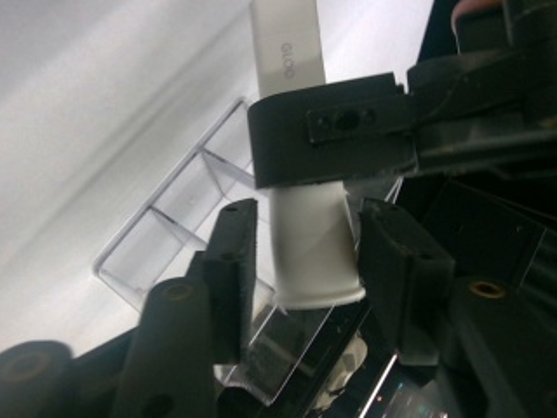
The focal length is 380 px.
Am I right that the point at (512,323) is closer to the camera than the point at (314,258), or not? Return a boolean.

True

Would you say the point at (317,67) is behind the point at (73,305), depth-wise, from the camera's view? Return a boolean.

False

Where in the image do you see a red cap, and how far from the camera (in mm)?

No red cap in view, so I can't say.

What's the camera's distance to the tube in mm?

The camera is separated from the tube by 101 millimetres.

